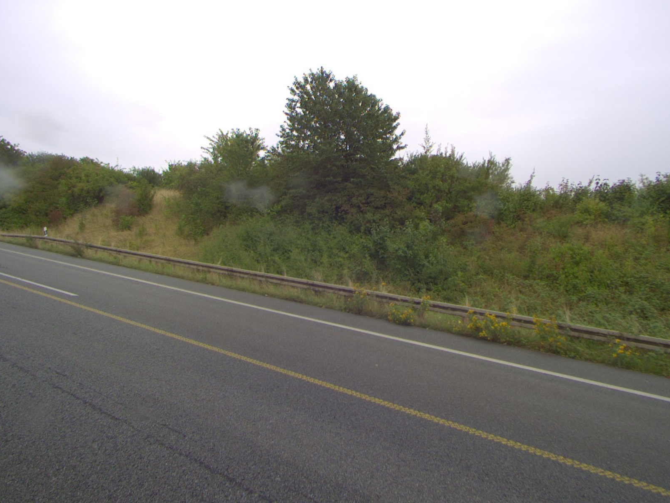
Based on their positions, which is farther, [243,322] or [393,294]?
[393,294]

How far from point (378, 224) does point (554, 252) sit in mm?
7893

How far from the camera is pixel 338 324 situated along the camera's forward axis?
1031 cm

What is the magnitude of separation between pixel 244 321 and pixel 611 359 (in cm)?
861

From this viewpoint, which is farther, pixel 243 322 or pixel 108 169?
pixel 108 169

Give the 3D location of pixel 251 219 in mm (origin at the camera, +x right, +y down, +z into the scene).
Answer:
(-4856, -1797, 23915)

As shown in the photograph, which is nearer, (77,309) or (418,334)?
(77,309)

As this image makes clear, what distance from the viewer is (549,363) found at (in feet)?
28.9

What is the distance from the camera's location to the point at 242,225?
2326 cm

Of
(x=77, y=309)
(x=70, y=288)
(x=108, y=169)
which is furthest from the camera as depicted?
(x=108, y=169)

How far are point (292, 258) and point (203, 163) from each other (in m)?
20.2

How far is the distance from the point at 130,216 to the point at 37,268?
17387 millimetres

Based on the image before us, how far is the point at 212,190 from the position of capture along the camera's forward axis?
95.1 feet

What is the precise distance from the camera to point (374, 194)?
69.4 feet

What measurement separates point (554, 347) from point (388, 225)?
1156cm

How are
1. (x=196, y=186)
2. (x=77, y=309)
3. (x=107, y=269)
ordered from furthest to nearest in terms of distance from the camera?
(x=196, y=186) → (x=107, y=269) → (x=77, y=309)

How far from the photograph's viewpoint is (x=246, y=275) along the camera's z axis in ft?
54.0

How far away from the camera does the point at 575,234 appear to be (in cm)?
1830

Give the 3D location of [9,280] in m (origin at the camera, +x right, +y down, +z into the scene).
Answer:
(-8.07, 0.70, 10.10)

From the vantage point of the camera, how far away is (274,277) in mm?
15742

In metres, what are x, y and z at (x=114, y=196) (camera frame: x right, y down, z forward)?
(-19.66, -4.72, 36.64)

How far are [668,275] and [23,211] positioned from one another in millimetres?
44066

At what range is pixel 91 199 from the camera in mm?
36612
